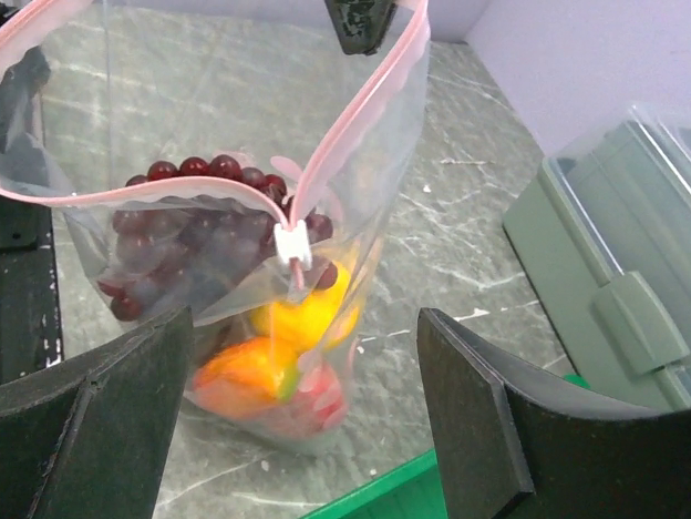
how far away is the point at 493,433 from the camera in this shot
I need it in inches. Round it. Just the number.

3

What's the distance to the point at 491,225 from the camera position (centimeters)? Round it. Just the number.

64

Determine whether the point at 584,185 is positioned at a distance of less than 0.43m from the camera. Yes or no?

no

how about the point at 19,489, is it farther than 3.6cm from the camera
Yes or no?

yes

